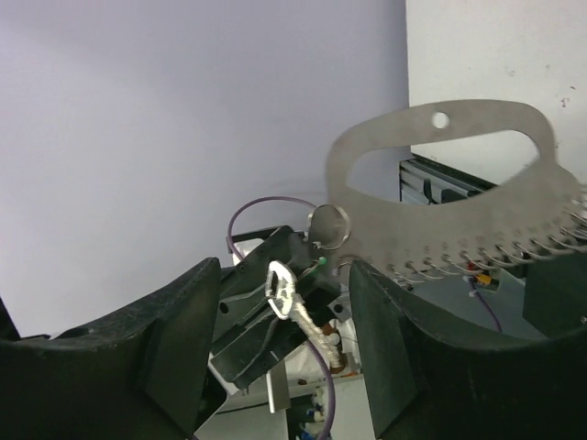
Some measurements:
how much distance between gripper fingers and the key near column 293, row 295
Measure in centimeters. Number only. 3.1
